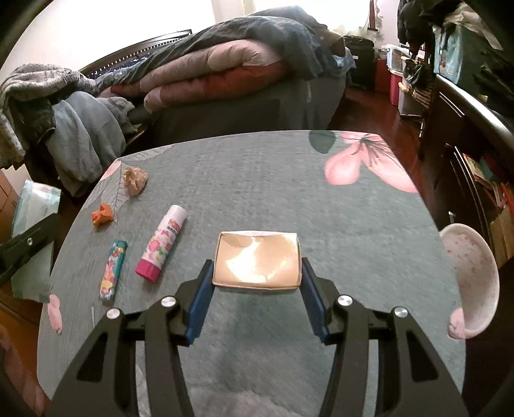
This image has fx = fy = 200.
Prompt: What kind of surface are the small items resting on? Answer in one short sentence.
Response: They are on a grey table covering with pink flower designs.

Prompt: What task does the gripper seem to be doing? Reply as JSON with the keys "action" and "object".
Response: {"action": "gripping or holding", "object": "small round item with a shiny, light top"}

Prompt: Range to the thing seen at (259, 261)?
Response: I'd say 11.2 cm.

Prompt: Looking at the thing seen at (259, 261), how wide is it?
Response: Best guess: 5.1 cm.

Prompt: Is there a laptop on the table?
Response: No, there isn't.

